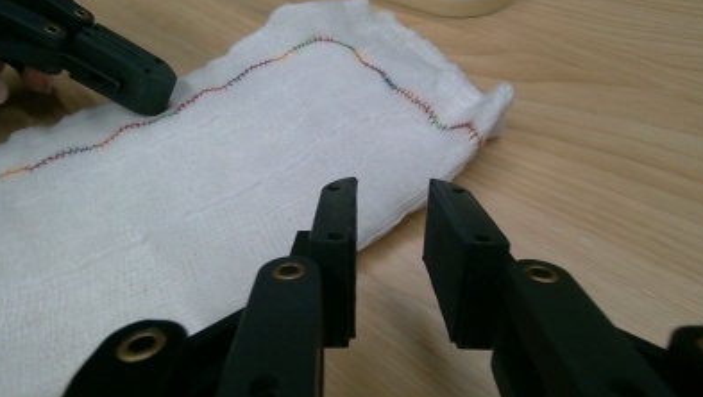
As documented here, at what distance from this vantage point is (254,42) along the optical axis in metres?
0.208

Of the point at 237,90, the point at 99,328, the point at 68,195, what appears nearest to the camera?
the point at 99,328

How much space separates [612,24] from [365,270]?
18.3cm

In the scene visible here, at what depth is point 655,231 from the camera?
0.127m

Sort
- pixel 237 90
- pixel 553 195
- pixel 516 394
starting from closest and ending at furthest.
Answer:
pixel 516 394, pixel 553 195, pixel 237 90

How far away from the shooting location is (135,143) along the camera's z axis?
179 millimetres

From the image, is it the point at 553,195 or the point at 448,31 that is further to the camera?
the point at 448,31

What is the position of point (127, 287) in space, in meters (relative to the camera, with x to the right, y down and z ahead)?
(-0.070, 0.028, 0.124)

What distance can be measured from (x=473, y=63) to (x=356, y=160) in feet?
0.285

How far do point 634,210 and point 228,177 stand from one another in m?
0.152

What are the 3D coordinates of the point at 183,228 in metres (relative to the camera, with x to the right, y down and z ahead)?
(-0.060, 0.011, 0.140)

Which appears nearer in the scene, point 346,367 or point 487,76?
point 346,367

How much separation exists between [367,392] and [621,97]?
15.9cm

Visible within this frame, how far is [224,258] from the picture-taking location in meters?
0.126

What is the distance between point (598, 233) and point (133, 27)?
29.0cm

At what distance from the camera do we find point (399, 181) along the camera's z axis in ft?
0.447

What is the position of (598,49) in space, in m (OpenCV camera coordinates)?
(0.120, -0.073, 0.185)

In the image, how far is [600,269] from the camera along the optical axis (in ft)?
0.401

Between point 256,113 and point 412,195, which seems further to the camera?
point 256,113

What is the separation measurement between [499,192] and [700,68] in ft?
0.382

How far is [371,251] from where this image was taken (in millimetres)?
131

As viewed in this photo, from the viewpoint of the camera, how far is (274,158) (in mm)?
163

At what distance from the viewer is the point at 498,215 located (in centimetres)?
13.9
